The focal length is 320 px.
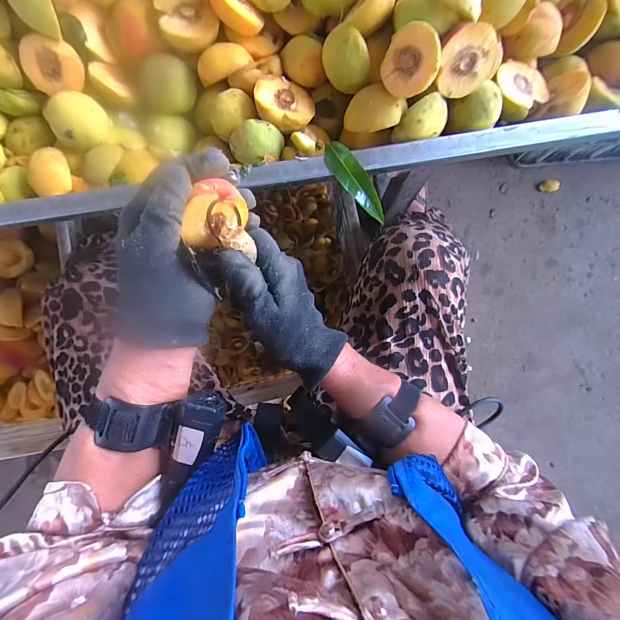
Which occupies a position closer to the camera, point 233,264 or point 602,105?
point 233,264

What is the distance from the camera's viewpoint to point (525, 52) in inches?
12.93

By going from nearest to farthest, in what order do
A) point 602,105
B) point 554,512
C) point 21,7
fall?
point 554,512 → point 21,7 → point 602,105

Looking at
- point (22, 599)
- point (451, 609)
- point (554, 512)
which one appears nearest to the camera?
point (451, 609)

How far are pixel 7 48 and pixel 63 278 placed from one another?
9.30 inches

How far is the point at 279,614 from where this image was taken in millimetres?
127

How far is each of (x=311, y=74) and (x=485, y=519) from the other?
42.8 centimetres

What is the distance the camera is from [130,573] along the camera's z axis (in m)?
0.218

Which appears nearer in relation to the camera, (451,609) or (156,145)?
(451,609)

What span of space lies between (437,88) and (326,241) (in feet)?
1.060

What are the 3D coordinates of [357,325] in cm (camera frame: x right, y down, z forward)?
(5.5, 1.8, 37.3)

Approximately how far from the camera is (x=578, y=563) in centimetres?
18.8

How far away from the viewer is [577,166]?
2.315 feet

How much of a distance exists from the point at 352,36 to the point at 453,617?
1.364 feet

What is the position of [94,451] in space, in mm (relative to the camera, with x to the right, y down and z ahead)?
(-157, 103, 233)

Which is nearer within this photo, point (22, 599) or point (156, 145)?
point (22, 599)

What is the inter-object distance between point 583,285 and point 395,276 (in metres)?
0.617

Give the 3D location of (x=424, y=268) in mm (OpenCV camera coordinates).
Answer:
(117, -43, 328)

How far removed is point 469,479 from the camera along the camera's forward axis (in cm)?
25.9

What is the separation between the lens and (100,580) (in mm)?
201

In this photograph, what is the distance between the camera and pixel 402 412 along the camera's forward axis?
0.904ft

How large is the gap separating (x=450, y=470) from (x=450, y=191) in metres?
0.674

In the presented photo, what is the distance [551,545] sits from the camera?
0.199 meters
